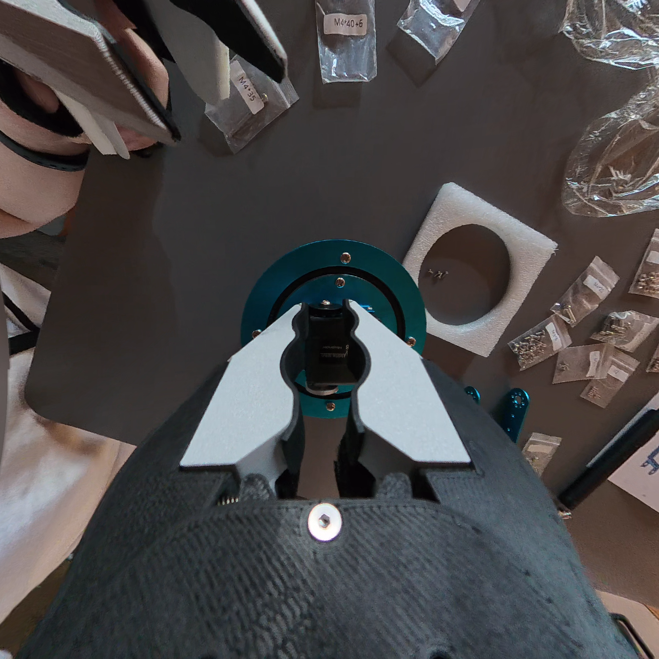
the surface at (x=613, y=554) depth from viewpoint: 39.7 centimeters
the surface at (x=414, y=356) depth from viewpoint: 9.7 centimeters
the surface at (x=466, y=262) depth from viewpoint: 25.1 centimeters
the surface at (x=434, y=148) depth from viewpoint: 22.0 centimeters
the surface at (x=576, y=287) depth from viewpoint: 26.7 centimeters
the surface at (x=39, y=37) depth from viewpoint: 7.2 centimeters
